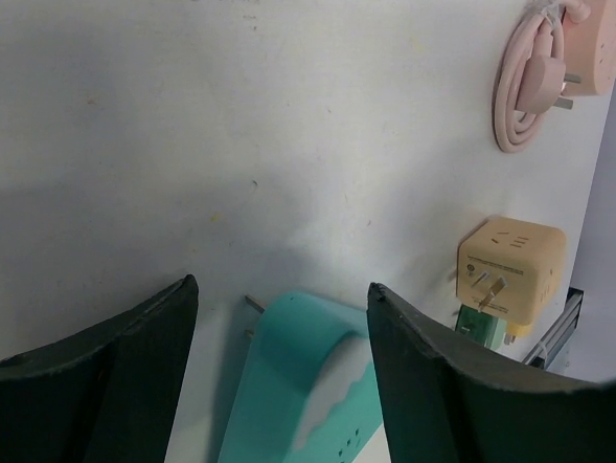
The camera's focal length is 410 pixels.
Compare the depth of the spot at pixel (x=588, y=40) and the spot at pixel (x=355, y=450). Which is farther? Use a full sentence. In this photo, of the spot at pixel (x=588, y=40) and the spot at pixel (x=355, y=450), the more distant one is the spot at pixel (x=588, y=40).
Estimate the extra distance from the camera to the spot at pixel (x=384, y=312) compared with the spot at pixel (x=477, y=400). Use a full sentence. Relative to the camera, the spot at pixel (x=384, y=312) is deeper than the spot at pixel (x=477, y=400) by 2.4 in.
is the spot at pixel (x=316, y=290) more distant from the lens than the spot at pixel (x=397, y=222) nope
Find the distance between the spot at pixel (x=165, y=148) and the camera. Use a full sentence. Seen from the camera, the spot at pixel (x=165, y=148) lies at a depth of 5.2 in.
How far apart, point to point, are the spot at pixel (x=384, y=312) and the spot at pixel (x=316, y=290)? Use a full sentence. The distance of the spot at pixel (x=384, y=312) from the spot at pixel (x=316, y=290) is about 3.3 in.
